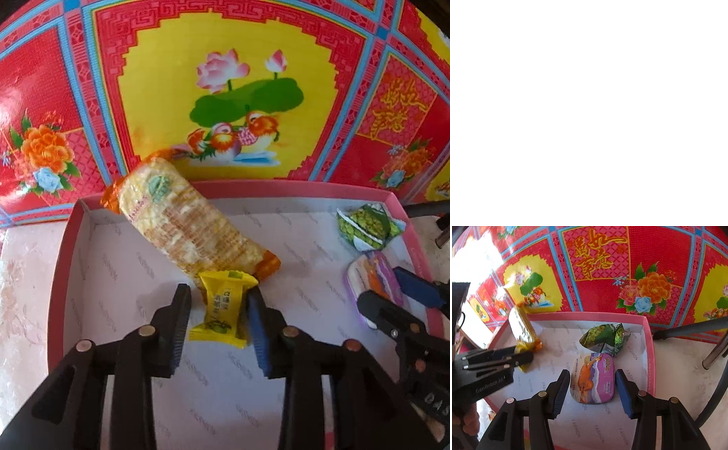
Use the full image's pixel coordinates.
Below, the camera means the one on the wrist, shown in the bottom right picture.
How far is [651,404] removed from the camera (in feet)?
0.192

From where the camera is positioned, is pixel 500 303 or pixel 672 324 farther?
pixel 500 303

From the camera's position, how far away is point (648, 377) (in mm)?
100

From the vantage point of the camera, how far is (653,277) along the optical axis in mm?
96

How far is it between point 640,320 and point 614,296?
48 mm

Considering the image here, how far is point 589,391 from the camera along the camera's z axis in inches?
4.16

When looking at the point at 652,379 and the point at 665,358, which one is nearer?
the point at 652,379

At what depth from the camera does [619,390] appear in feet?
0.307

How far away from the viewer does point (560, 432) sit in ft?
0.305

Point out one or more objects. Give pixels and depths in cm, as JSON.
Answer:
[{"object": "purple mint tin", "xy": [593, 378], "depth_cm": 11.2}, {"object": "crumpled green packet", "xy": [605, 337], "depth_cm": 12.5}]

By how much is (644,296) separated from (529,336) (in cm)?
16.1

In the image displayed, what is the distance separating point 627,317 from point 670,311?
61 mm

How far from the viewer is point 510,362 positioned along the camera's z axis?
0.122 meters

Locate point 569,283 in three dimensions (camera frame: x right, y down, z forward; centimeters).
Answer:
(-2.5, -6.9, 13.0)

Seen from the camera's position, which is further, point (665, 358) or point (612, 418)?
point (665, 358)

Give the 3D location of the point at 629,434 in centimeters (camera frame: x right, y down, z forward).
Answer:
(4.0, 10.0, 8.1)

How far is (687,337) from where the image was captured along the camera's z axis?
137 mm

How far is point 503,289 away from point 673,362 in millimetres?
307
